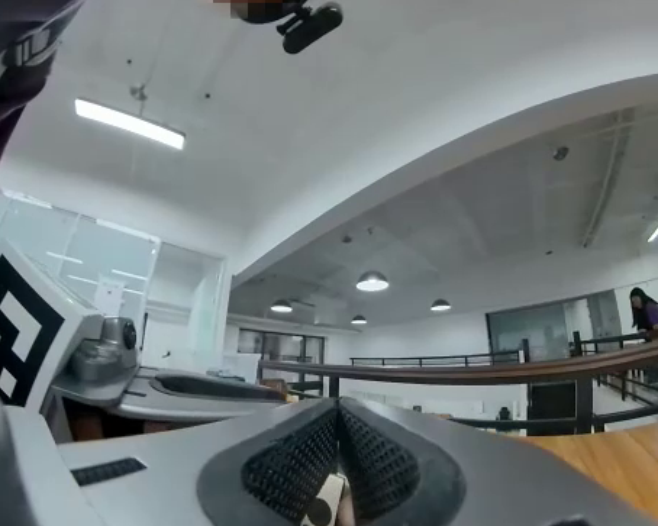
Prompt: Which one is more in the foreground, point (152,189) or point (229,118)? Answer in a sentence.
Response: Checking point (152,189) against point (229,118), the one with less depth is point (229,118).

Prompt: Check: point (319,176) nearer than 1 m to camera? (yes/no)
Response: no

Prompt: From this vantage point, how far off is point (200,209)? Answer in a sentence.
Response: From the lens, point (200,209) is about 3.40 m away.

